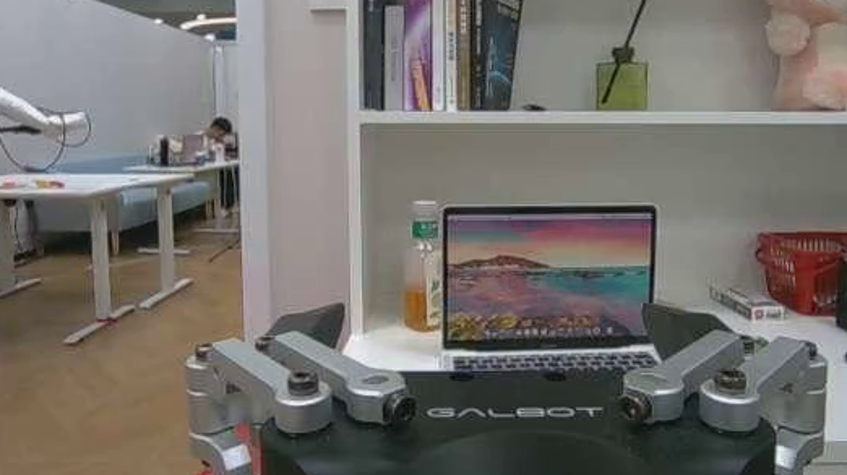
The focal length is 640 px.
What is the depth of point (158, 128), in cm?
635.6
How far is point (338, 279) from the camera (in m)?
1.235
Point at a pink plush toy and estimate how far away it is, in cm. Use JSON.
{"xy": [810, 31], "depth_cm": 108.7}
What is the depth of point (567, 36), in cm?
119.6
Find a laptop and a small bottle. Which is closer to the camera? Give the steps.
Laptop: pixel (547, 286), depth: about 89.3 cm
Small bottle: pixel (424, 256), depth: about 99.5 cm
Depths: 89.3 < 99.5
Closer: laptop
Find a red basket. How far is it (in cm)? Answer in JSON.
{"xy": [800, 261], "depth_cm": 105.7}
